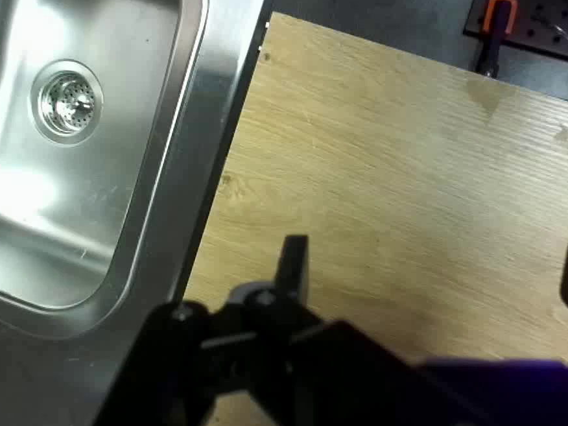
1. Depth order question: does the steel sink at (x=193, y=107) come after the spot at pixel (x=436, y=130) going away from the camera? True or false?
true
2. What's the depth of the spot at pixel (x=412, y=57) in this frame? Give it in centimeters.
41.7 cm
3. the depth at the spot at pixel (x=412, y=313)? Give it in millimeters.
424 mm
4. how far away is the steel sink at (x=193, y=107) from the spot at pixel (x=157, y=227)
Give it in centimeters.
12.7 cm
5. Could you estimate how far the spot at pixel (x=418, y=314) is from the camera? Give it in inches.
16.6 in
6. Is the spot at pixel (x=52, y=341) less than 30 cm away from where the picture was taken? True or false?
false
